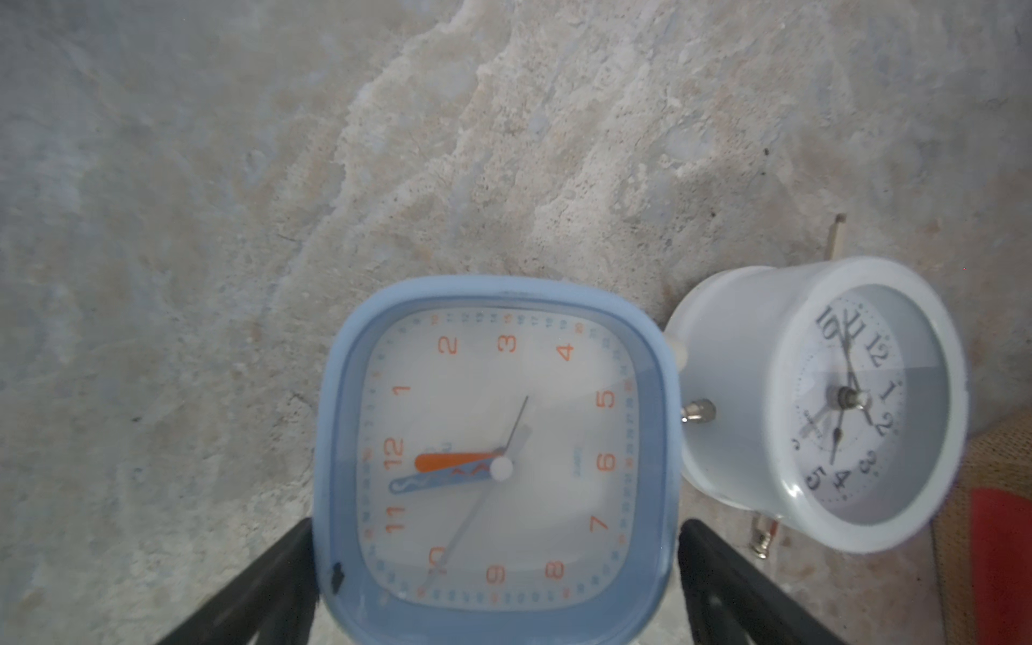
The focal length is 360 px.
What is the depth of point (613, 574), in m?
0.10
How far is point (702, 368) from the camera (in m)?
0.11
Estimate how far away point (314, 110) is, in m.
0.12
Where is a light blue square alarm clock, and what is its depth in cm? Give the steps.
Position in the image: (500, 446)
Edge pixels: (315, 460), (680, 460)
Span in pixels = 680 - 315 = 365 px
Actual span ≈ 8.9 cm
Depth = focal length · actual span / span in pixels = 360 · 8.9 / 365 = 8.8 cm
